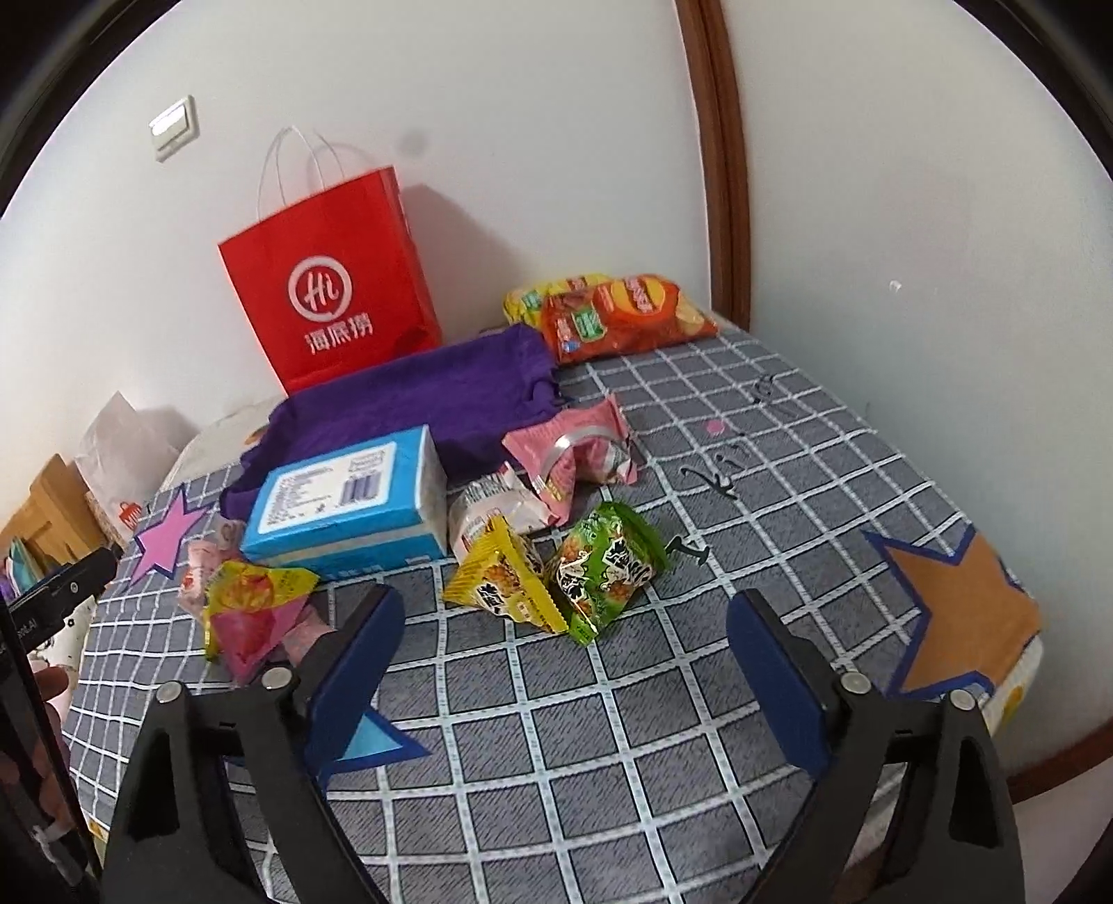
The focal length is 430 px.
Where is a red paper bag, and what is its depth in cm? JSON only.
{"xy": [326, 277], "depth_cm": 41.6}
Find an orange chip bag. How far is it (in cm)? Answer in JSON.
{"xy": [627, 315], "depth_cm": 45.9}
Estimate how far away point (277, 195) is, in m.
0.408
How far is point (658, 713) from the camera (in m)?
0.187
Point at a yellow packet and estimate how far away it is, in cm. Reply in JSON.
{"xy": [496, 578], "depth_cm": 21.5}
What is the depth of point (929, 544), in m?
0.217
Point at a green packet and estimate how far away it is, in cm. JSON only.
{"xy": [612, 553], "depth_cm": 22.0}
